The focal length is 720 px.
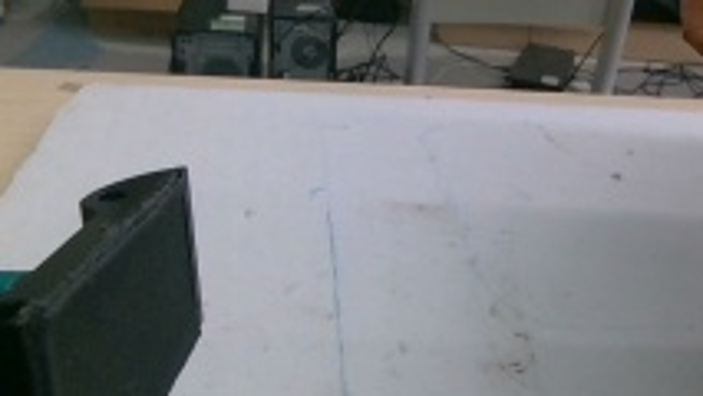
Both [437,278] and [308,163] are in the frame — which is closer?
[437,278]

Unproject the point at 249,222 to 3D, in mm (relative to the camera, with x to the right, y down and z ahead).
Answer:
(-41, 10, 299)

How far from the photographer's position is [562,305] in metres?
0.257

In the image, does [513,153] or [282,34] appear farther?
[282,34]

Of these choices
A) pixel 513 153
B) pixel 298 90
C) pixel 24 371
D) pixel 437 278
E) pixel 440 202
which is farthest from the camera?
pixel 298 90

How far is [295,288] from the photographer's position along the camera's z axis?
259mm

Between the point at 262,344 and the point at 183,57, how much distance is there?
1.336m

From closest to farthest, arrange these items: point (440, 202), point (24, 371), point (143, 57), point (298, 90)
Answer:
point (24, 371)
point (440, 202)
point (298, 90)
point (143, 57)

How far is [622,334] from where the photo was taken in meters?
0.243

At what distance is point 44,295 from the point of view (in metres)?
0.068

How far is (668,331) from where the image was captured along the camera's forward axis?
246mm

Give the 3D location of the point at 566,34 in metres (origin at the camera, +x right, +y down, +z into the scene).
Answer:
(0.852, -0.649, 2.766)

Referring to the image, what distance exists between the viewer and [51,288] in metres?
0.069

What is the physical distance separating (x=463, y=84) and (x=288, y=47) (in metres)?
0.883

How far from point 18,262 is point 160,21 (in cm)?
240.3

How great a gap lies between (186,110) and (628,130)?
0.821 ft

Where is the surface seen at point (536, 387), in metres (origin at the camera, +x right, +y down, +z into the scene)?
(0.057, 0.059, 0.220)

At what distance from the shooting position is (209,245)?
28.1 centimetres

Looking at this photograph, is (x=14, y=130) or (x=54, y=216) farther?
(x=14, y=130)

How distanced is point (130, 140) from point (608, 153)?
248mm

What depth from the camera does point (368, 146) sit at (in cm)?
36.8

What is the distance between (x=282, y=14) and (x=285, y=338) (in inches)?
59.80

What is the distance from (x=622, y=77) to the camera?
8.618 ft
